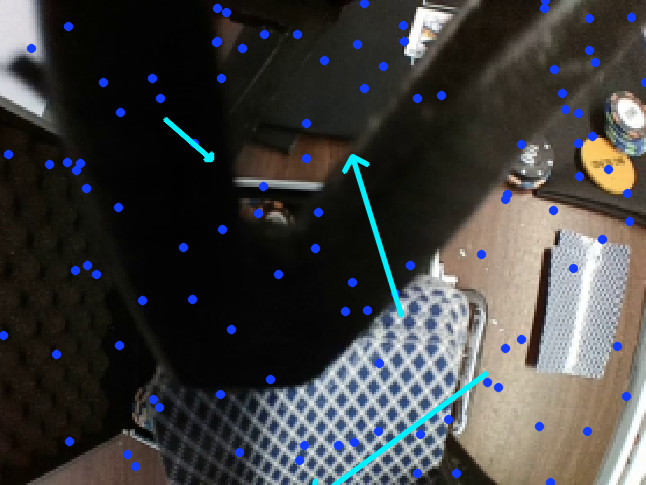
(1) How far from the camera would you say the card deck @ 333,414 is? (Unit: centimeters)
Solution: 5.6 centimeters
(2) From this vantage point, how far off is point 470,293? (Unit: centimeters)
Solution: 19.6 centimeters
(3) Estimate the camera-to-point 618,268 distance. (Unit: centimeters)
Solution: 17.9 centimeters
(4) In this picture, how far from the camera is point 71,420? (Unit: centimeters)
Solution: 16.4 centimeters
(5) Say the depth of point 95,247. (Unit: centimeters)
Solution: 19.2 centimeters
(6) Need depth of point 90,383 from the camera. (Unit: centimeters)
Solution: 18.9 centimeters
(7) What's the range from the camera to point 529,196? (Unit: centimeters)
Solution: 20.6 centimeters
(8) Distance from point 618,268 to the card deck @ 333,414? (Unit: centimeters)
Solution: 23.4 centimeters
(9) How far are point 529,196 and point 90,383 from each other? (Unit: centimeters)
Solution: 33.8 centimeters
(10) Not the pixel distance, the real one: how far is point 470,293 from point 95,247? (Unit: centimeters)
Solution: 24.7 centimeters
